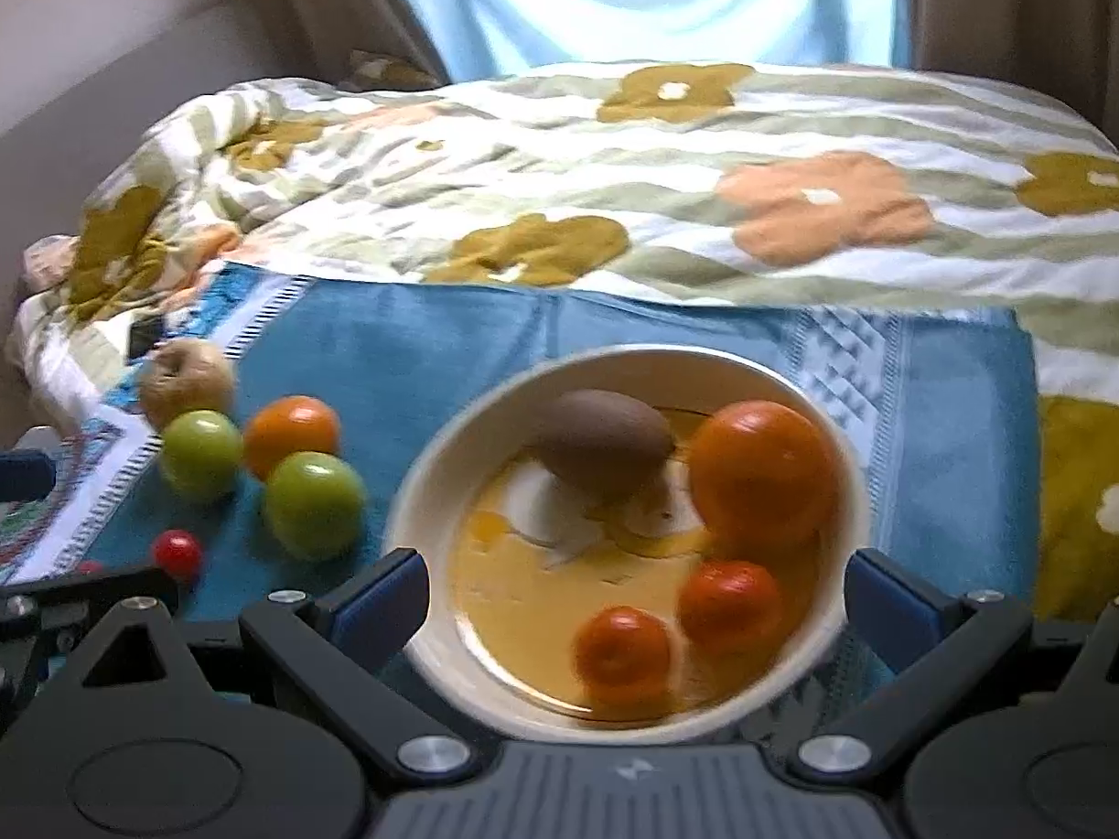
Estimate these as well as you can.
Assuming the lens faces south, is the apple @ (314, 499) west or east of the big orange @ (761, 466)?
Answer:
East.
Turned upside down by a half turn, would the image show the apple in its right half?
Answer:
Yes.
